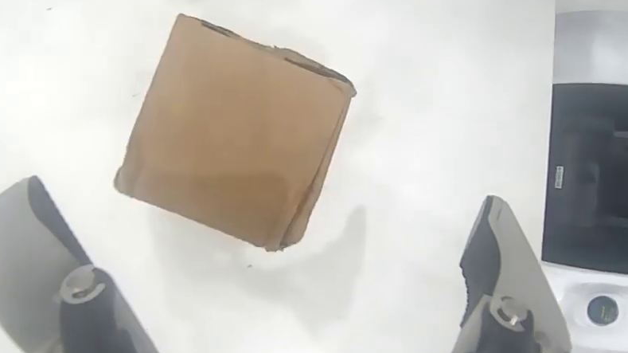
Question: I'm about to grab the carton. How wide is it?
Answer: 8.2 cm

